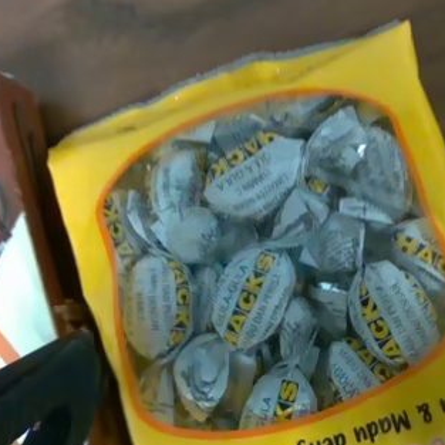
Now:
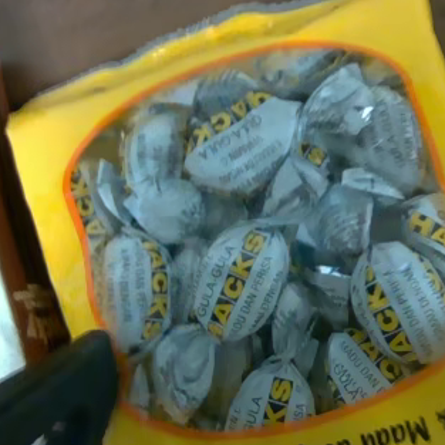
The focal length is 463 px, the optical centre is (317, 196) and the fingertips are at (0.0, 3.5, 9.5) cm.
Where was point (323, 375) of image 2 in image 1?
[324, 378]
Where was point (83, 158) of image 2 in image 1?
[114, 188]
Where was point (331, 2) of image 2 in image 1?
[330, 51]
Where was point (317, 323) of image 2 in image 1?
[319, 333]
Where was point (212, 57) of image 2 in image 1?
[227, 101]
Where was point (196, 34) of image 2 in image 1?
[213, 80]
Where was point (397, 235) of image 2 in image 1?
[387, 255]
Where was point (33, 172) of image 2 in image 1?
[71, 200]
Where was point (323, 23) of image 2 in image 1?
[323, 71]
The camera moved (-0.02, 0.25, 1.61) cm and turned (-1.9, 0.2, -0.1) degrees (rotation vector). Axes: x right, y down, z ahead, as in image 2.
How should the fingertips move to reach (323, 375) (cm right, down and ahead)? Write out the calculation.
Same point in image 1: (324, 378)
Lens distortion: small
Without the rotation = (324, 378) rotated by (1.9, -0.2, 0.1) degrees = (322, 360)
Parallax in y = 360 - 375 = -15 px
Pixels from centre = 360 - 196 = 164 px
Depth = (focal length * move down - pixels from centre * move ahead) / parallax = (463 * 0.25 - 164 * 1.61) / (-15) = (115.75 - 264.04) / (-15) = -148.29 / (-15) = 9.9 cm
Right of the camera = (x - centre x) * depth / focal length = (323 - 317) * 9.9 / 463 = 0.1 cm
Down from the camera = (y - centre y) * depth / focal length = (375 - 196) * 9.9 / 463 = 3.8 cm
Offset = (right, down, depth) - fingertips = (0.1, 3.8, 9.9) - (0.0, 3.5, 9.5) = (0.1, 0.3, 0.4) cm
Between the fingers? yes
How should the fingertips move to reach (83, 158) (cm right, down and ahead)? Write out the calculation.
Same point in image 1: (114, 188)
Lens distortion: small
Without the rotation = (114, 188) rotated by (1.9, -0.2, 0.1) degrees = (112, 172)
Parallax in x = 112 - 83 = 29 px
Pixels from centre = 112 - 317 = -205 px
Depth = (focal length * move right - pixels from centre * move ahead) / parallax = (463 * (-0.02) - (-205) * 1.61) / 29 = (-9.26 - (-330.05)) / 29 = 320.79 / 29 = 11.1 cm
Right of the camera = (x - centre x) * depth / focal length = (83 - 317) * 11.1 / 463 = -5.6 cm
Down from the camera = (y - centre y) * depth / focal length = (158 - 196) * 11.1 / 463 = -0.9 cm
Offset = (right, down, depth) - fingertips = (-5.6, -0.9, 11.1) - (0.0, 3.5, 9.5) = (-5.6, -4.4, 1.6) cm
Between the fingers? no
